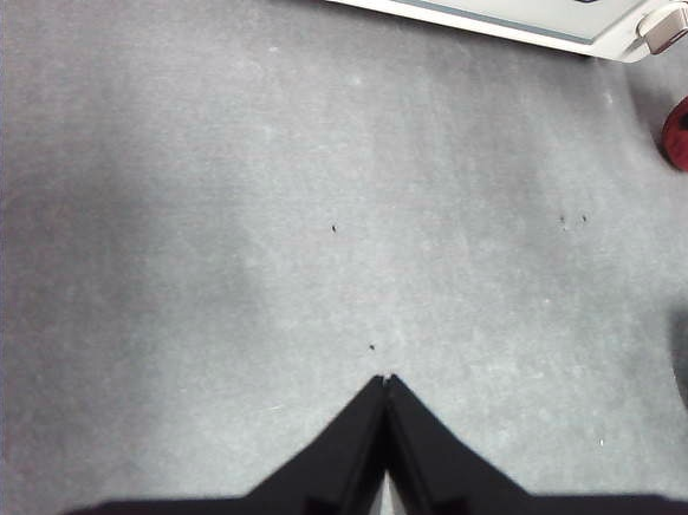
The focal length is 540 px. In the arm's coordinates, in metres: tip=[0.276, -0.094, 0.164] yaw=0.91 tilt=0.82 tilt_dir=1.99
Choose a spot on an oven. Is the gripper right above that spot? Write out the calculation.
Oven: pixel (553, 18)
Going straight down, the gripper lands at: (243, 435)
Error right in the picture: about 0.181 m
Error up in the picture: about 0.284 m
Picture right, in the arm's axes = (cos(yaw), sin(yaw)) = (cos(0.91), sin(0.91)) = (0.614, 0.790)
Picture up, in the arm's axes = (-sin(yaw), cos(yaw)) = (-0.790, 0.614)
Move = error right * picture right + error up * picture up = 0.181 * (0.614, 0.790) + 0.284 * (-0.790, 0.614) = (-0.113, 0.317) m
Target = tip + move = (0.276, -0.094) + (-0.113, 0.317) = (0.163, 0.223) m
Length of the move = sqrt((-0.113)^2 + 0.317^2) = 0.337 m
Lined up (within 0.02 m)? 0.337 >= 0.02, so no
